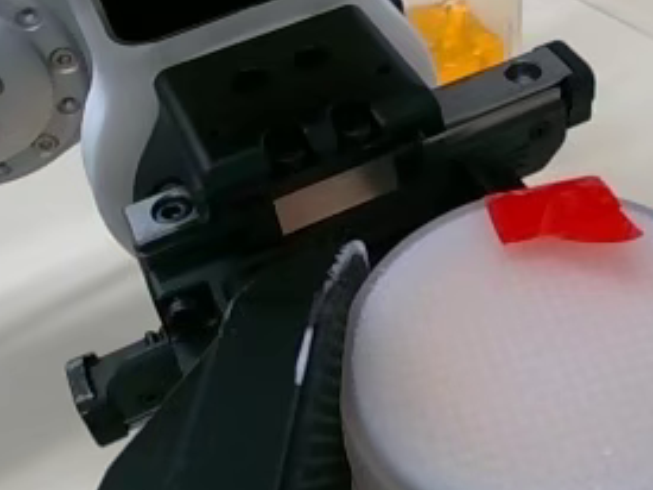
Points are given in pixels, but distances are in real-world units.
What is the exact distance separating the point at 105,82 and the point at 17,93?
6.2 centimetres

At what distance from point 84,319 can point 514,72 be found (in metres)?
0.249

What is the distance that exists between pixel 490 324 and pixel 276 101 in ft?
0.200

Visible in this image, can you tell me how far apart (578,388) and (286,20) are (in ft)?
0.272

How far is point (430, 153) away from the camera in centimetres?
13.5

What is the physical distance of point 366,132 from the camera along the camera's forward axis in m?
0.131

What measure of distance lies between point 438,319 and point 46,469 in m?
0.260

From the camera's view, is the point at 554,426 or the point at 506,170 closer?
the point at 554,426

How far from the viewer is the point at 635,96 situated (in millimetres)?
416

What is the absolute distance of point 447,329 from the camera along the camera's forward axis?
0.268ft

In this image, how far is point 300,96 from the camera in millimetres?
132

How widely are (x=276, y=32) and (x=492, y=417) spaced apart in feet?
0.265

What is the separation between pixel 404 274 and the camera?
0.289 ft

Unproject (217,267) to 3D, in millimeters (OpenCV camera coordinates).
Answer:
(-15, 3, 132)

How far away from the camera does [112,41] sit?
128 millimetres

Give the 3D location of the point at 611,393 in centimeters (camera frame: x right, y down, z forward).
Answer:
(2.3, 1.2, 7.4)

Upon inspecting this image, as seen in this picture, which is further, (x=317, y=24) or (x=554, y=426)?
(x=317, y=24)

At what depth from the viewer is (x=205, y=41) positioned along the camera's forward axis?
0.135m

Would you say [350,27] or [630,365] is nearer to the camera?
[630,365]

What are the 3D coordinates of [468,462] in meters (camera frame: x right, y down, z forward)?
(0.011, 0.017, 0.072)

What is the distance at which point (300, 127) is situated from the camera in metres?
0.129
